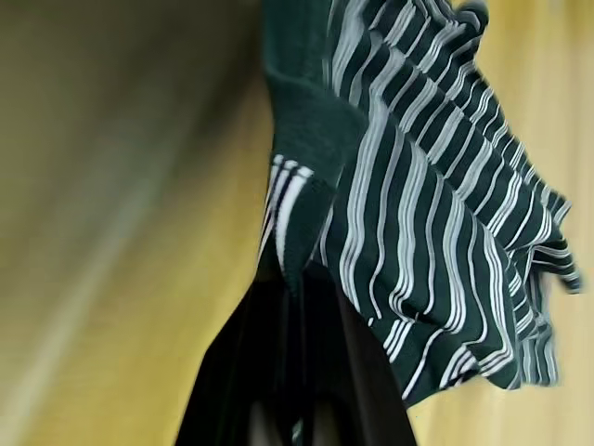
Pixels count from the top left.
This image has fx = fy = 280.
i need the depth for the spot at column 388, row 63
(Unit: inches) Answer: 7.7 in
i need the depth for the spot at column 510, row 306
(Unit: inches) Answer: 8.8 in
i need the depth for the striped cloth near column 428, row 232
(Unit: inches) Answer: 7.6 in
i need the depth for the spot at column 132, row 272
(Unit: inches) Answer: 5.1 in
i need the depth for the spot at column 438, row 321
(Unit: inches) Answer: 7.1 in
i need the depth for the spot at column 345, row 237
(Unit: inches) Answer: 6.4 in
